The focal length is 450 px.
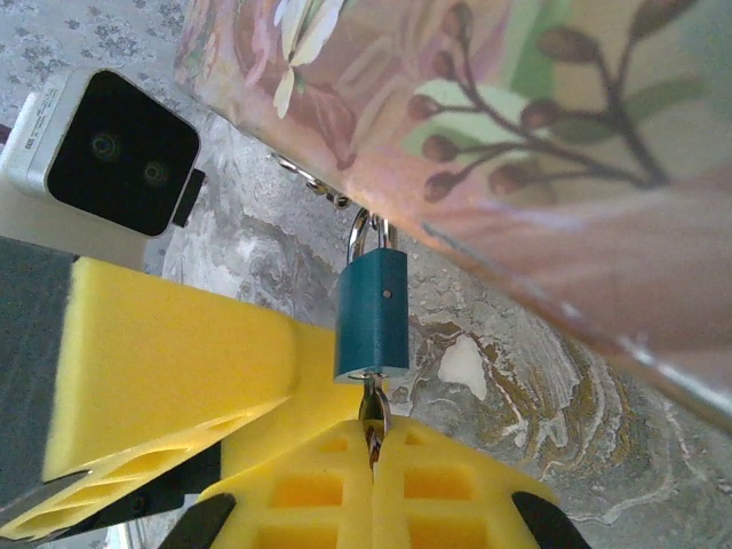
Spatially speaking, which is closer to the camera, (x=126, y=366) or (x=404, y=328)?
(x=126, y=366)

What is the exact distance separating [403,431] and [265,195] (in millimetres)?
256

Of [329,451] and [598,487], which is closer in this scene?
[329,451]

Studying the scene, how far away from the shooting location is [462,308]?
15.0cm

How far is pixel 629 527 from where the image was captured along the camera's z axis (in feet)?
0.33

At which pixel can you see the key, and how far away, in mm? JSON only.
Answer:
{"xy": [373, 414], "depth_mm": 91}

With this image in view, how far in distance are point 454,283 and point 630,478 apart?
7.6 cm

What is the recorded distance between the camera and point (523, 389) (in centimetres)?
12.7

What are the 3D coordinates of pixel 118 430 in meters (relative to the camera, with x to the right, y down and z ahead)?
(-0.038, 0.023, 0.067)

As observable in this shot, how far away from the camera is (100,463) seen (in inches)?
2.62

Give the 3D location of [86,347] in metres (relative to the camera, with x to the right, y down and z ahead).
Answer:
(-0.043, 0.011, 0.068)

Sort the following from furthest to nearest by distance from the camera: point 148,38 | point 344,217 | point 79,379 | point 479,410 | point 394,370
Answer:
point 148,38
point 344,217
point 479,410
point 394,370
point 79,379

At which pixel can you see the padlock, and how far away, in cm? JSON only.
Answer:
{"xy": [372, 309], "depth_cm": 9.0}

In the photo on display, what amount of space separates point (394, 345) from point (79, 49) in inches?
25.96

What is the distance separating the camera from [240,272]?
333mm

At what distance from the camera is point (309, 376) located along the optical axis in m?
0.12

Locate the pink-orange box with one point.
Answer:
(515, 149)

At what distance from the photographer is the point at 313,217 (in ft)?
0.82

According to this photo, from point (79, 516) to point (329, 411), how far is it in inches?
2.26

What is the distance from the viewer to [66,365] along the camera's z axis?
67 millimetres
